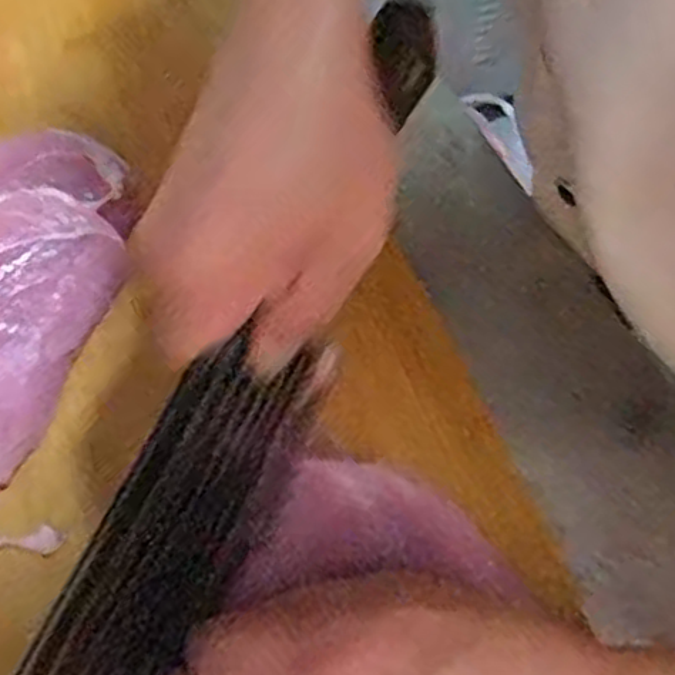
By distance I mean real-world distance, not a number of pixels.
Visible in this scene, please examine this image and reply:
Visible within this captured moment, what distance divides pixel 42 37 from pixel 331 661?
1.167ft

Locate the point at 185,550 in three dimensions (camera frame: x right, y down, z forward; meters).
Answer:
(-0.049, 0.066, 0.293)

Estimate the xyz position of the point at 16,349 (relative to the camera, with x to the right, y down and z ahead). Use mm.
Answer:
(-122, 4, 332)

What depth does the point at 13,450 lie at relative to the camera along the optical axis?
0.332 meters

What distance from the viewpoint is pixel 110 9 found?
454 mm

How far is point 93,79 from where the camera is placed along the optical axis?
43.4 cm

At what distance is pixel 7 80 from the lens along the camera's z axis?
438 millimetres

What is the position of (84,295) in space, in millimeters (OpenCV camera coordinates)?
(-100, -17, 347)

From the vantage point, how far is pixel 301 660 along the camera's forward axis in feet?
0.788

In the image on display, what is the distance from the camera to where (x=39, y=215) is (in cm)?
34.5

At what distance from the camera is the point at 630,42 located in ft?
0.799

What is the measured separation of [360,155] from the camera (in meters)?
0.249

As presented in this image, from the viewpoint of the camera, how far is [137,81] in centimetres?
43.5
